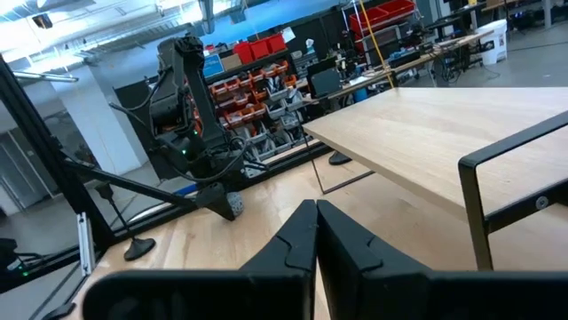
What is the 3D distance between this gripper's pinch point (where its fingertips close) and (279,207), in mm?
491

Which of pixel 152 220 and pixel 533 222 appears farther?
pixel 152 220

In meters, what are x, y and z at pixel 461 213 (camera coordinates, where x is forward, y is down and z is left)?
(0.165, 0.030, -0.101)

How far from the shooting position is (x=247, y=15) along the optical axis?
161.67 inches

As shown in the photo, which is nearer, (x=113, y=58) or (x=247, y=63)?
(x=247, y=63)

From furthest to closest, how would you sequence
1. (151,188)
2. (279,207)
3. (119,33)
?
(119,33) → (151,188) → (279,207)

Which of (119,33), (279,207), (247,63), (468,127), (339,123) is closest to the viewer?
(468,127)

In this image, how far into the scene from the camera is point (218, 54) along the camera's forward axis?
93.75 inches

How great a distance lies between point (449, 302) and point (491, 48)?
193.28 inches

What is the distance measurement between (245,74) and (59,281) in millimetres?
2094

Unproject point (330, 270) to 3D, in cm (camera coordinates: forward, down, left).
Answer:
(8.2, 3.1, -1.2)

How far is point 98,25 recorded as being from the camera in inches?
154.76

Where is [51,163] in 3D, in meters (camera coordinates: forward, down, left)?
(0.649, 0.002, 0.537)

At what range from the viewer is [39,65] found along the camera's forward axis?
13.122 ft

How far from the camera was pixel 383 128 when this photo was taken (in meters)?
0.347

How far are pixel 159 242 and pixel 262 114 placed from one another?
6.524 feet

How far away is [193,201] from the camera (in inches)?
29.64

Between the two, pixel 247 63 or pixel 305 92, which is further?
pixel 305 92

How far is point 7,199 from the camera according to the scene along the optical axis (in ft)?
13.881

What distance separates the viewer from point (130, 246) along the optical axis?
2.127 ft

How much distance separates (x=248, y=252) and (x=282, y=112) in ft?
6.917

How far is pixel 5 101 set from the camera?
59.8 cm

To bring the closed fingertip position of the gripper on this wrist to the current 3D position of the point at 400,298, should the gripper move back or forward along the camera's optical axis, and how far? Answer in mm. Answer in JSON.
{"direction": "back", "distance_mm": 67}

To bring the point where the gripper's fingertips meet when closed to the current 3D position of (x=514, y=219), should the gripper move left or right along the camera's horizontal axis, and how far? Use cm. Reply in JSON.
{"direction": "right", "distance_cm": 11.3}

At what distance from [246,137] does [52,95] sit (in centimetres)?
355.3

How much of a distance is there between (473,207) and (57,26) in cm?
521.2

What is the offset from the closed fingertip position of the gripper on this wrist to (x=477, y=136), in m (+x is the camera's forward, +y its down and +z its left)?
(0.130, -0.040, -0.150)
